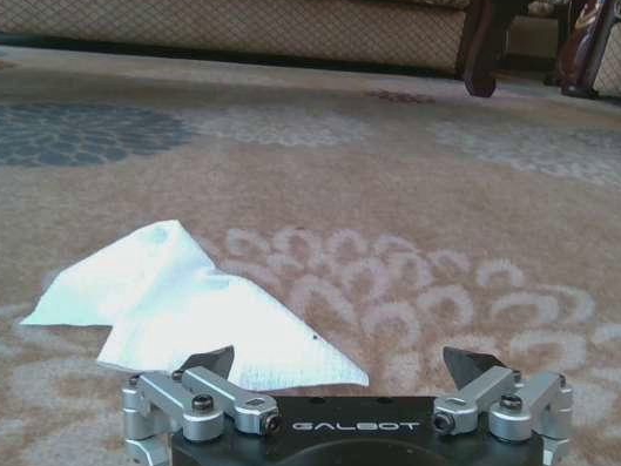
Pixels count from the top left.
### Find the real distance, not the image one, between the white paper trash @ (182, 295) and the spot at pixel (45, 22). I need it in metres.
~1.648m.

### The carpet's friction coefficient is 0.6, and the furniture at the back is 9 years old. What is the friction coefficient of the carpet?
The carpet's friction coefficient is 0.6.

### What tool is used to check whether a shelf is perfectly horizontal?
A spirit level

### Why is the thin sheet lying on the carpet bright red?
The sheet on the carpet is actually white, not red.

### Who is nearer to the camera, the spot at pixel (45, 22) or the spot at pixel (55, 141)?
The spot at pixel (55, 141).

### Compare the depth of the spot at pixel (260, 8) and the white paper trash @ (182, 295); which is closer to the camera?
The white paper trash @ (182, 295).

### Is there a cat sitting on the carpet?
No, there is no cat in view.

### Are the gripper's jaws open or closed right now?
Open, with a wide gap

